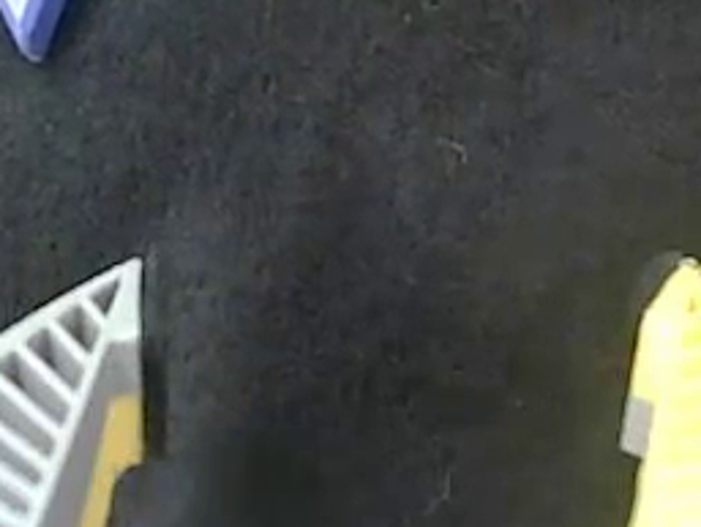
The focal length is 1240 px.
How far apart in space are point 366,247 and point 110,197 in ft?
0.11

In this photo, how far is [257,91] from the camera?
0.15 metres

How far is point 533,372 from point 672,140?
3.3cm

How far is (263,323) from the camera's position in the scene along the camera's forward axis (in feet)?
0.50

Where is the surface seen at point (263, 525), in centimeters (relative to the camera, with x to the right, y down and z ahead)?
(-1.1, 3.1, 15.2)

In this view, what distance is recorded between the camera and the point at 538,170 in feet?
0.51

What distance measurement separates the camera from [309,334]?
0.500 ft

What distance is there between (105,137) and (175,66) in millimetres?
13

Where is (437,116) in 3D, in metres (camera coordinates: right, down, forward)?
(0.011, -0.018, 0.154)

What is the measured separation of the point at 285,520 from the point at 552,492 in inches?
1.23

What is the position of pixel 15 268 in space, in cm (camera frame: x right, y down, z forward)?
(-4.1, 0.1, 15.1)

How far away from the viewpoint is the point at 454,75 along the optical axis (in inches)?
6.06

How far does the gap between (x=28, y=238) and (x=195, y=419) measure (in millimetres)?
30

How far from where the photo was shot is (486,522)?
0.15 metres

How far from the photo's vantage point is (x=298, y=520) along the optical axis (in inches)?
5.97

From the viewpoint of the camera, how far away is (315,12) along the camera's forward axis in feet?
0.50

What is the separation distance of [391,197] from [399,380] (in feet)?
0.07

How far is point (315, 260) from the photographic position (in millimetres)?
153
